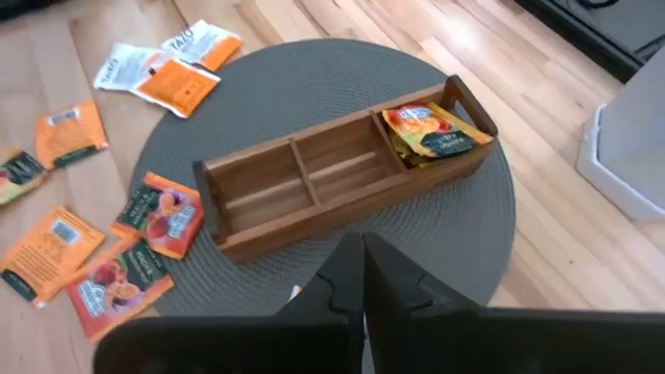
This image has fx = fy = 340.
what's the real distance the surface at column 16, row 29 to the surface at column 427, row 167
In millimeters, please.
around 555 mm
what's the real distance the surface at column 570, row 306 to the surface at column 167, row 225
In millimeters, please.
around 354 mm
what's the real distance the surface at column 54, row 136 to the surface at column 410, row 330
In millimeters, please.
around 436 mm
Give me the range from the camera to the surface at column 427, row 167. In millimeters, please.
around 272 mm
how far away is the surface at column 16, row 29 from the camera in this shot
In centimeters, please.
around 44 cm
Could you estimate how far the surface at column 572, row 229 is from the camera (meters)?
around 0.30 m
